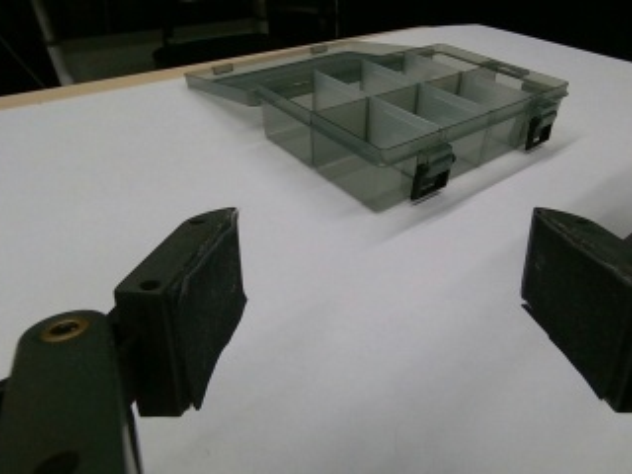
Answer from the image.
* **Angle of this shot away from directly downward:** 52°
